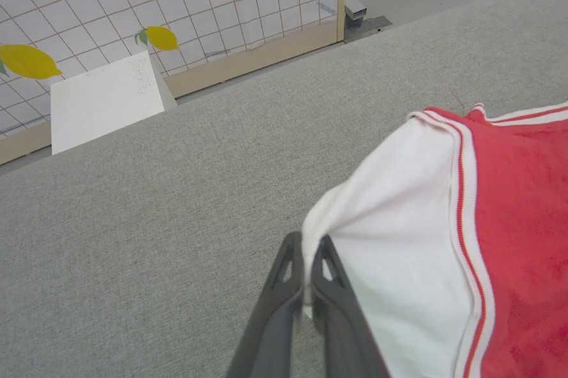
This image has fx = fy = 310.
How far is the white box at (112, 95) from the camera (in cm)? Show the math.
Physical size: about 22.4 cm
Opposite edges: (51, 120), (161, 76)
Size in pixels = sqrt((161 - 51)^2 + (120 - 76)^2) = 118 px
Distance = focal length * physical size / size in pixels = 310 * 22.4 / 118 = 58.8 cm
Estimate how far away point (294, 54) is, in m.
0.81
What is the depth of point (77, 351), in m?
0.18
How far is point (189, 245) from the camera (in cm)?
20.7
